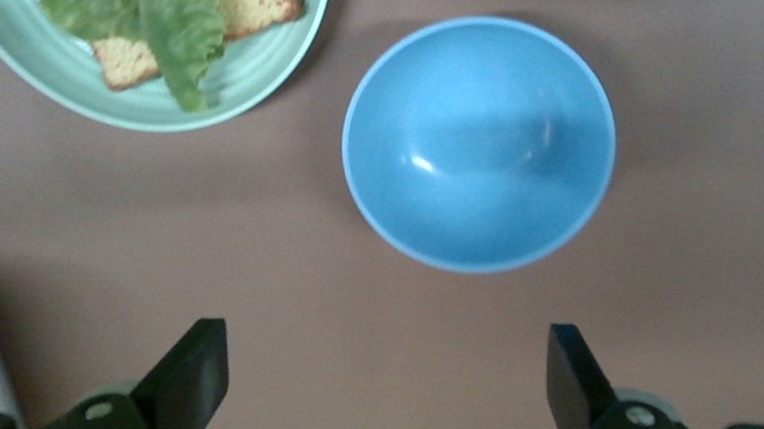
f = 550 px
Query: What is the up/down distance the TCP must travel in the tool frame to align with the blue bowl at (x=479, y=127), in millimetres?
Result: Up 60 mm
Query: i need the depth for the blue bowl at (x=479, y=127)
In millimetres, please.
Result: 316 mm
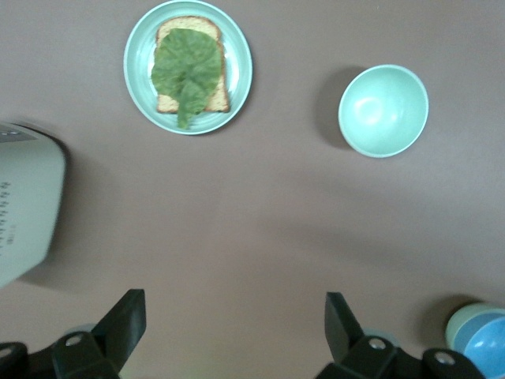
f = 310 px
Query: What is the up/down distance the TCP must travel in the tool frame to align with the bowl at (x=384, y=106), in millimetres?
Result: Up 174 mm
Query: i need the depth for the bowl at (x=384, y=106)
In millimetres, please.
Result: 498 mm
